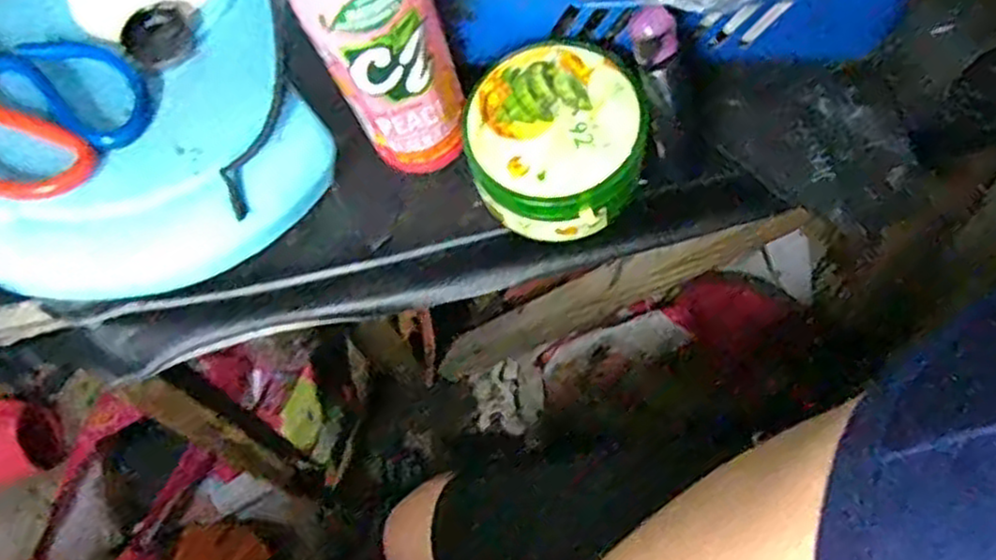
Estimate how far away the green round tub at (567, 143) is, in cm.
43.1
